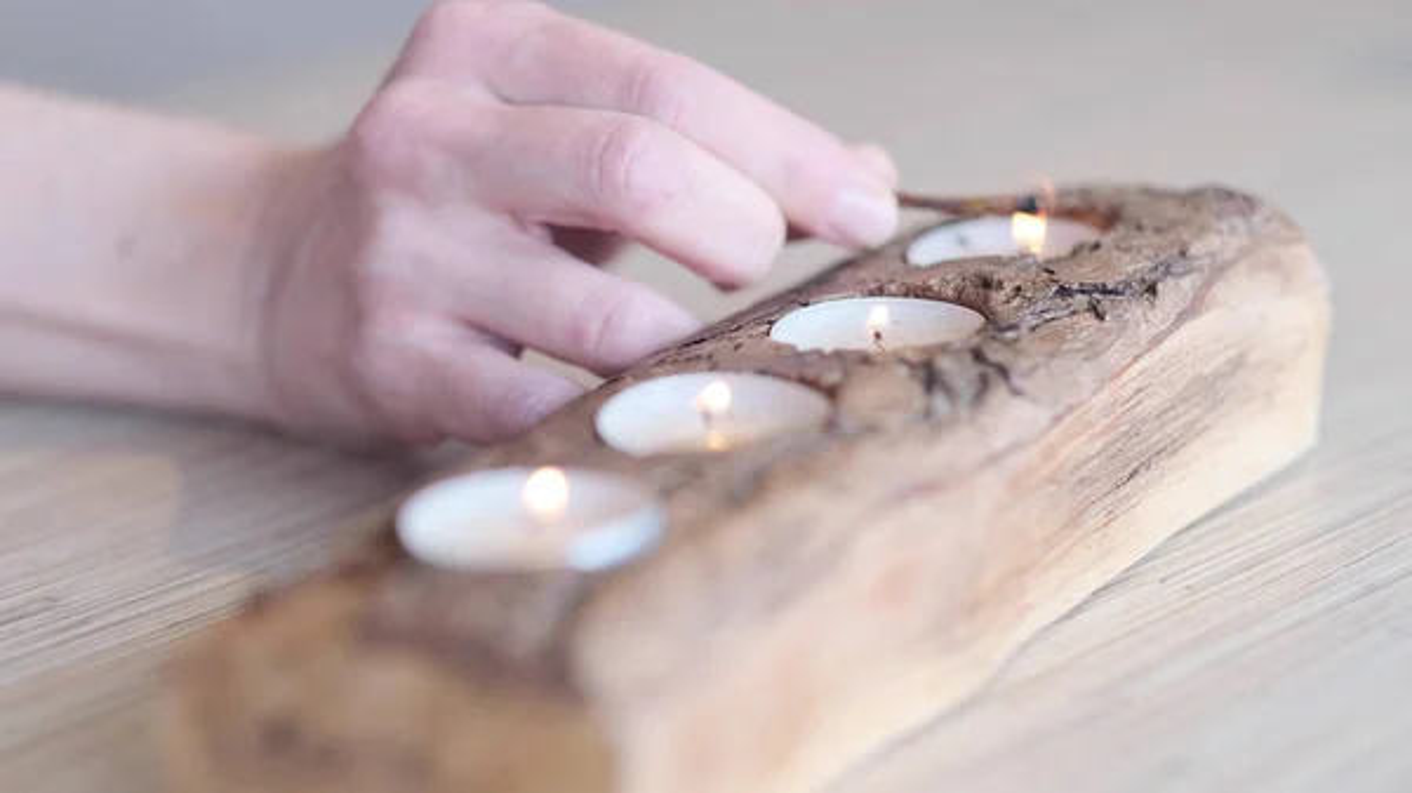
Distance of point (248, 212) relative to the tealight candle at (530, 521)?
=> approximately 6.9 in
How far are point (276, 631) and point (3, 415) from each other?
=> approximately 8.1 in
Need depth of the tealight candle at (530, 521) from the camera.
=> approximately 15.1 in
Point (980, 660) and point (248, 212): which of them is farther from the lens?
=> point (248, 212)
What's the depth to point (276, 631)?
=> approximately 14.3 in
